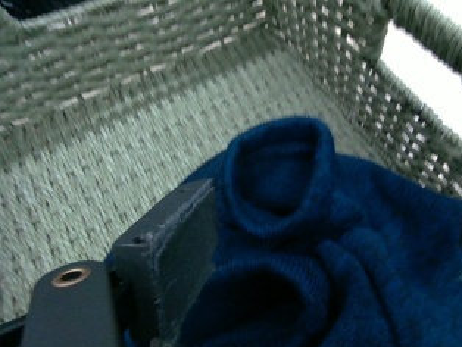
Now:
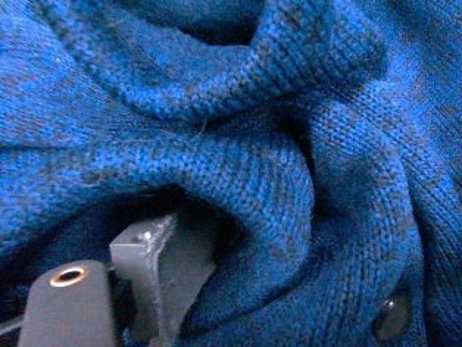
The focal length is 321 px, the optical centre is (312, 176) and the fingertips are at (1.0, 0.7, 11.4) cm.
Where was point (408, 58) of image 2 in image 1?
[394, 225]
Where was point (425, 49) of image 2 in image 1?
[405, 220]
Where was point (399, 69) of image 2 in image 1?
[389, 231]
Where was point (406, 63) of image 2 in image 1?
[394, 228]
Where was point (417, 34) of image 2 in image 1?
[399, 213]
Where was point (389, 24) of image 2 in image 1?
[383, 208]
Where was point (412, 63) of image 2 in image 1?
[397, 228]
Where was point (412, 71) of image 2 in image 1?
[398, 232]
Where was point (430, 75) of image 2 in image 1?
[409, 235]
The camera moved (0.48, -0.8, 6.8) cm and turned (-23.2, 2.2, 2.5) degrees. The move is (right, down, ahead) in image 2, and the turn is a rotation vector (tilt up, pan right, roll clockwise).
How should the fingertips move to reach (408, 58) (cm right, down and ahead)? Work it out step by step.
Match in image 1: (394, 225)
Lens distortion: small
Corrected for the turn = (394, 225) rotated by (23.2, -2.2, -2.5) degrees = (382, 90)
Shift in y = 90 - 58 = 32 px
Pixels from centre = 90 - 176 = -86 px
Depth = (focal length * move down - pixels from centre * move ahead) / shift = (321 * (-0.8) - (-86) * 6.8) / 32 = (-256.8 - (-584.8)) / 32 = 328 / 32 = 10.2 cm
Right of the camera = (x - centre x) * depth / focal length = (408 - 312) * 10.2 / 321 = 3.1 cm
Down from the camera = (y - centre y) * depth / focal length = (58 - 176) * 10.2 / 321 = -3.7 cm
Offset = (right, down, depth) - fingertips = (3.1, -3.7, 10.2) - (1.0, 0.7, 11.4) = (2.1, -4.4, -1.2) cm
Is that point where the fingertips would close? no
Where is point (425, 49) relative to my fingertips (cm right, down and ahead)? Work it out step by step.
Match in image 1: (405, 220)
Lens distortion: small
Corrected for the turn = (405, 220) rotated by (23.2, -2.2, -2.5) degrees = (393, 84)
Shift in y = 84 - 49 = 35 px
Pixels from centre = 84 - 176 = -92 px
Depth = (focal length * move down - pixels from centre * move ahead) / shift = (321 * (-0.8) - (-92) * 6.8) / 35 = (-256.8 - (-625.6)) / 35 = 368.8 / 35 = 10.5 cm
Right of the camera = (x - centre x) * depth / focal length = (425 - 312) * 10.5 / 321 = 3.7 cm
Down from the camera = (y - centre y) * depth / focal length = (49 - 176) * 10.5 / 321 = -4.2 cm
Offset = (right, down, depth) - fingertips = (3.7, -4.2, 10.5) - (1.0, 0.7, 11.4) = (2.7, -4.9, -0.9) cm
Is that point where the fingertips would close? no
